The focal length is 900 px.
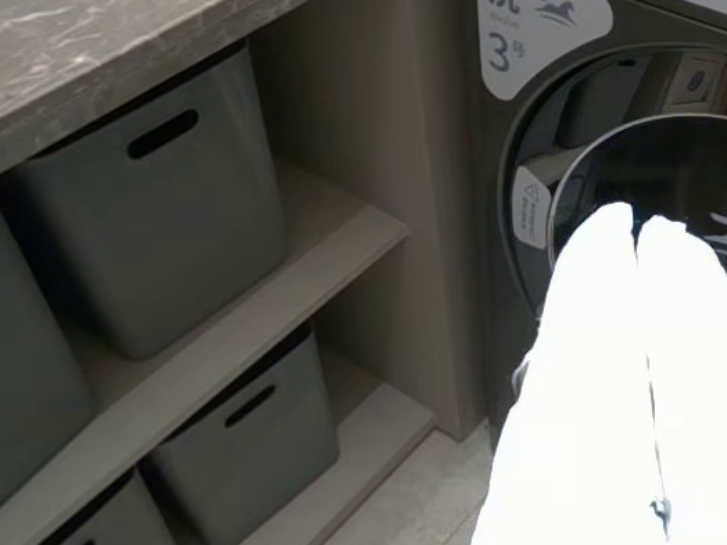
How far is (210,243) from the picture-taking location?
102.5cm

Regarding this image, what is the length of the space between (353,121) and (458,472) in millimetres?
604

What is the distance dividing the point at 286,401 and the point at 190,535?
0.874 feet

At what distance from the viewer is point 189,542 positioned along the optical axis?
1.336 metres

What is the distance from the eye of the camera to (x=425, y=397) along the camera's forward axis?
4.760 ft

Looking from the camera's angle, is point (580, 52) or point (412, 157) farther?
point (412, 157)

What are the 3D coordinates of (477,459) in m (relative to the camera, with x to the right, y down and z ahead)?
(0.180, 0.297, 1.435)

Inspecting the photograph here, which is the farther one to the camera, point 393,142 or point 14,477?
point 393,142

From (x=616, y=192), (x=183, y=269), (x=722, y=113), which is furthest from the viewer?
(x=183, y=269)

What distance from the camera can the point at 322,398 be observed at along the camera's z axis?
1.304m

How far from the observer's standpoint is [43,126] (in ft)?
2.253

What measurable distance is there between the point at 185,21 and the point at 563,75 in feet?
1.070

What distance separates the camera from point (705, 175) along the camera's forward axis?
796 mm

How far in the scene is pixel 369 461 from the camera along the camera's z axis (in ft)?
4.626

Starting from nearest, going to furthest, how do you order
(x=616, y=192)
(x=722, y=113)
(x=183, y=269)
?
(x=722, y=113)
(x=616, y=192)
(x=183, y=269)

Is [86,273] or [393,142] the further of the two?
[393,142]

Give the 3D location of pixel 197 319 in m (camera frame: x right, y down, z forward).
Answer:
(-0.179, 0.053, 1.069)

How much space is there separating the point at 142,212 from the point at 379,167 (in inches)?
12.36

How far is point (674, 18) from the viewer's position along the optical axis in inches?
27.48

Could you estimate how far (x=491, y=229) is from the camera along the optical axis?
1.044m

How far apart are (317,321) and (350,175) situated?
1.325ft

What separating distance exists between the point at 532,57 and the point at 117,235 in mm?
424

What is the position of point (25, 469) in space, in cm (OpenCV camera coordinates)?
(-31.7, 19.1, 95.1)
